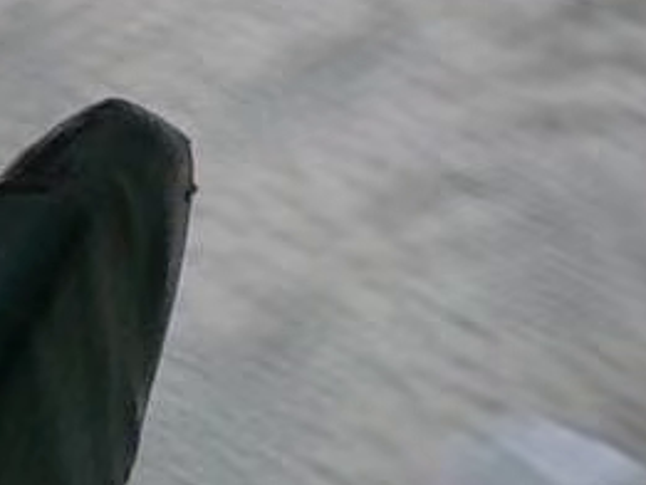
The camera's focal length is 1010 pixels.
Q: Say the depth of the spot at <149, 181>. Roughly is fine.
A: 9 centimetres
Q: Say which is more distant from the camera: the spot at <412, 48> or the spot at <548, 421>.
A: The spot at <412, 48>
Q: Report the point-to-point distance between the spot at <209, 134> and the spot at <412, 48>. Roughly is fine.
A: 11 centimetres
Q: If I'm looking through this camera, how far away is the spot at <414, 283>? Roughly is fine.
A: 38 centimetres
